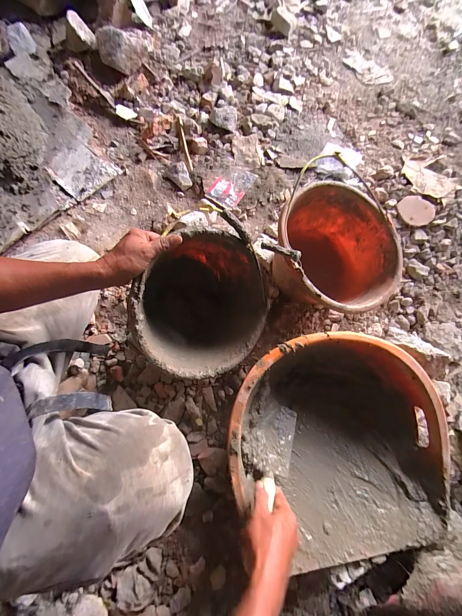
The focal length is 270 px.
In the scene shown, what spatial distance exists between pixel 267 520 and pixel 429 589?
39.3 centimetres

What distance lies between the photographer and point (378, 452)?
1.905ft

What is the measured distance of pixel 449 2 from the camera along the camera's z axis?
1.080 metres

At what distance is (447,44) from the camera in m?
1.014

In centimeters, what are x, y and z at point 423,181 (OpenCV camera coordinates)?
(57.6, -38.0, 80.0)

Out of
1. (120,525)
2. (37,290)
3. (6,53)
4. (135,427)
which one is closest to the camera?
(120,525)

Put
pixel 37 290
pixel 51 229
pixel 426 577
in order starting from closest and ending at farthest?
pixel 37 290
pixel 426 577
pixel 51 229

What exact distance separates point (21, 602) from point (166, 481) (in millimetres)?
581

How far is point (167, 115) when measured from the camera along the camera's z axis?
2.869ft

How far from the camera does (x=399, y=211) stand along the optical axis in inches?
30.97

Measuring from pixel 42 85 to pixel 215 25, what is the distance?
24.82 inches

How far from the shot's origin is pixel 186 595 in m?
0.557

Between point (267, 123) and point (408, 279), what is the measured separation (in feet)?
2.195

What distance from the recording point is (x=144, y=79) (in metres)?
0.897

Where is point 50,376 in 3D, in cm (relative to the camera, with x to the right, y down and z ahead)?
(-27.8, 10.5, 41.2)

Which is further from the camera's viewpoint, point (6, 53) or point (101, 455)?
point (6, 53)

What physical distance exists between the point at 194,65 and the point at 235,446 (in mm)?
1180

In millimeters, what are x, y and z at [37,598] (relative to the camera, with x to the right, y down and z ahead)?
(-389, 585, 538)

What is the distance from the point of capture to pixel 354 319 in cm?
70.1

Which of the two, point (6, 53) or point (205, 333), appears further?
point (6, 53)

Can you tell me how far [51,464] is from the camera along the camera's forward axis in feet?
0.956

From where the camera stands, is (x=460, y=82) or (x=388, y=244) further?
(x=460, y=82)

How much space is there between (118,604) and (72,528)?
1.549ft
